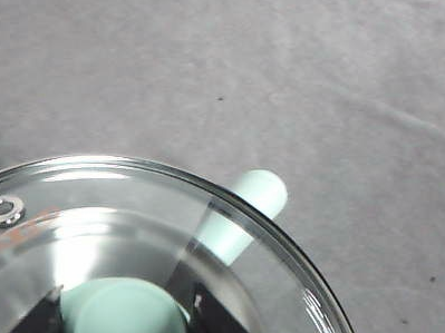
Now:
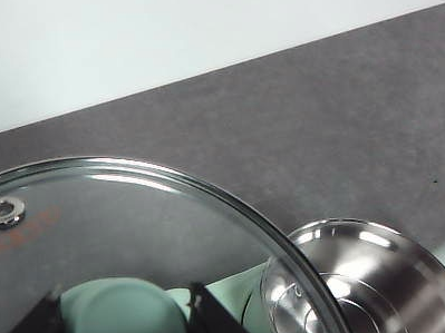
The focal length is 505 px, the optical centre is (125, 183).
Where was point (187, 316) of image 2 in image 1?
on the gripper
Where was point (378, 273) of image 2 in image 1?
hidden
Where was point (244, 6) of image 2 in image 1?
out of view
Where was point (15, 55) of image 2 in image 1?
out of view
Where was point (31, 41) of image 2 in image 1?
out of view
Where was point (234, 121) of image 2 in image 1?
out of view
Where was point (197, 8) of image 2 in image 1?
out of view
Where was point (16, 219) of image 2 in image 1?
moved
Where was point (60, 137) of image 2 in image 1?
out of view
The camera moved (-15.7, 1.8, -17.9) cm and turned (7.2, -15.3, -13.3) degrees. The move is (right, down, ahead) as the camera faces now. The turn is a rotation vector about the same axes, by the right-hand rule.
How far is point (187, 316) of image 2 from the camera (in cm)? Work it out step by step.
In image 1: it moves with the camera, so can't triangulate
Depth by eye ≈ 11.1 cm
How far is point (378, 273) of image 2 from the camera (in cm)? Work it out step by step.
In image 1: hidden, so can't triangulate
Depth by eye ≈ 42.3 cm
